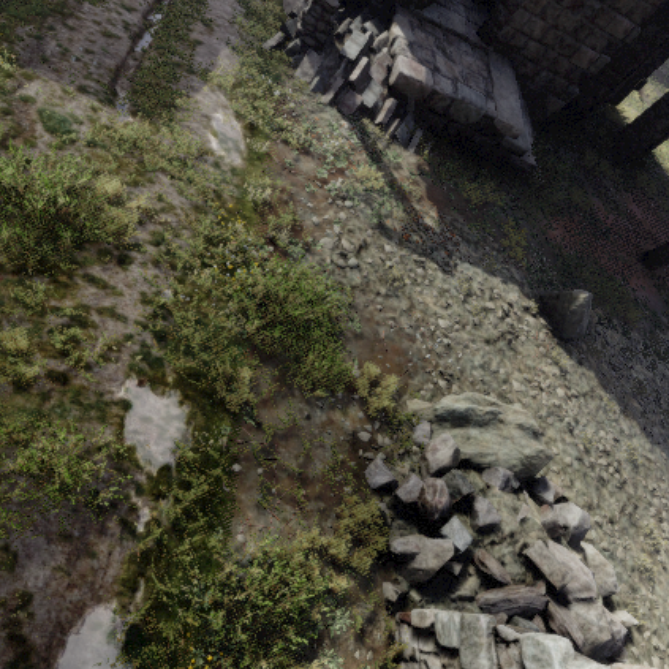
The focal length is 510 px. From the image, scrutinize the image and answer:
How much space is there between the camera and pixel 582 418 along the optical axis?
10.3m

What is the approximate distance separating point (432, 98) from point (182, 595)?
37.2 ft

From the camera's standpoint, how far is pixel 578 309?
10820 mm

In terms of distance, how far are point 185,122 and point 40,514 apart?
6844 millimetres

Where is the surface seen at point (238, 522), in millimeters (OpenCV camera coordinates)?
(-1178, 2293, 5816)

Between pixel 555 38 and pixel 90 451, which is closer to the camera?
pixel 90 451

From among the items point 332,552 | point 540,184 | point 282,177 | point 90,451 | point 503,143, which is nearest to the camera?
point 90,451

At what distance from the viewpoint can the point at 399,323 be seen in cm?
903

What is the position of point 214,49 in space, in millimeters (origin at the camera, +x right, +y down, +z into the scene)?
(-2370, -5385, 10373)

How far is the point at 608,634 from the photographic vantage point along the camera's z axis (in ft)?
22.2

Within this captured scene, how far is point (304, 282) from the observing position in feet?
26.2

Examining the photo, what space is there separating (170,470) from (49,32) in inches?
296

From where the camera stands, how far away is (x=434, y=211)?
445 inches

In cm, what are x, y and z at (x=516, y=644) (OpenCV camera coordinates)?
(166, 286, 446)

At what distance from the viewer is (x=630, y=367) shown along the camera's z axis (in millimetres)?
12183

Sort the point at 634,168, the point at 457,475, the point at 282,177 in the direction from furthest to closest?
the point at 634,168, the point at 282,177, the point at 457,475

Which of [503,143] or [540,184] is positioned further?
[540,184]

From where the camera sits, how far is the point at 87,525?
491 centimetres

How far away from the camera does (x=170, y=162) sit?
27.3 feet

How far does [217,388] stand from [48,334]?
6.98 feet

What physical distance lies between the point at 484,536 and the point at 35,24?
10527mm

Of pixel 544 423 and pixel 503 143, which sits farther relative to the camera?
pixel 503 143

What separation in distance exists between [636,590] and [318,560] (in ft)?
20.2
